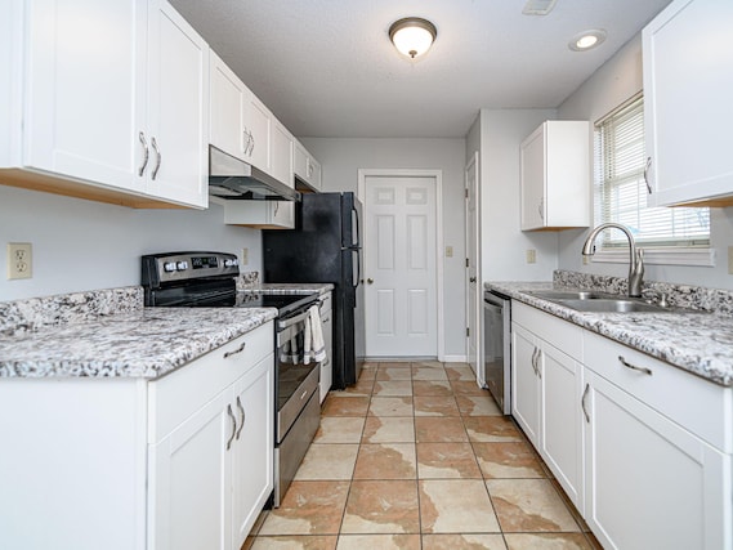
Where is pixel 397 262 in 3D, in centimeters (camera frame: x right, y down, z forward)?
(33, -14, 417)

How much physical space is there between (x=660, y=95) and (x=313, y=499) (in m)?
2.24

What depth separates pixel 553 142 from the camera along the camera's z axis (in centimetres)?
275

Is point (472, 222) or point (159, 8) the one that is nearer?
point (159, 8)

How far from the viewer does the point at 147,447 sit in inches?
33.3

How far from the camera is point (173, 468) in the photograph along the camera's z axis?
36.5 inches

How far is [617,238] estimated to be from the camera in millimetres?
2576

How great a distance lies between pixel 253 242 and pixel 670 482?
289 cm

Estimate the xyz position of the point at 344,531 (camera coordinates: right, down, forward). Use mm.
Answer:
(-92, 1059, 1576)

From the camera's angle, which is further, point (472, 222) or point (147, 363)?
point (472, 222)

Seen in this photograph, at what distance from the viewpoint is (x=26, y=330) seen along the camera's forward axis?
116cm

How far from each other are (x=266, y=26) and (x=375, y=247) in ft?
7.96

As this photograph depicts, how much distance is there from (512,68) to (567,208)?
1.03 meters

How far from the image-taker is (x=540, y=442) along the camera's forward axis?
2.01 metres

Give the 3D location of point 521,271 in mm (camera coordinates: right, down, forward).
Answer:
(1325, -32, 3321)

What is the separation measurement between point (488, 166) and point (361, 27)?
67.1 inches

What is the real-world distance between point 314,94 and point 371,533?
2866 mm

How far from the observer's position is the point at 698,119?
4.36 ft

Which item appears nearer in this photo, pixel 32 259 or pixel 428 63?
pixel 32 259

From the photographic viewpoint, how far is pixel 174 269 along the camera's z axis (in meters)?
1.88

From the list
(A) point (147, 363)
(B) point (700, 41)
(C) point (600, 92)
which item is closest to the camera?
(A) point (147, 363)

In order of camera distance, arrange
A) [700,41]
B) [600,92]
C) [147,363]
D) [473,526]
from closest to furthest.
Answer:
[147,363]
[700,41]
[473,526]
[600,92]

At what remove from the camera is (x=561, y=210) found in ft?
9.09
